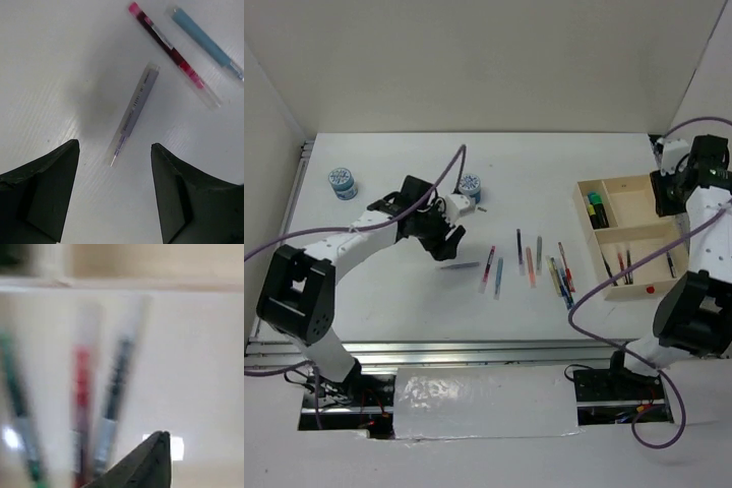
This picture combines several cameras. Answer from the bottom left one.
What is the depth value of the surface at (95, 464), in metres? ~0.343 metres.
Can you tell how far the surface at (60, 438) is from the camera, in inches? ~13.6 inches.
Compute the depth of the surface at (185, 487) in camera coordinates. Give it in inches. ~13.8 inches.
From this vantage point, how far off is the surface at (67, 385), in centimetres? ~33.4 centimetres.
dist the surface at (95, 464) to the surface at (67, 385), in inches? ~2.3 inches.
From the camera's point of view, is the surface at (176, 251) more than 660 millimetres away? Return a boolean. False
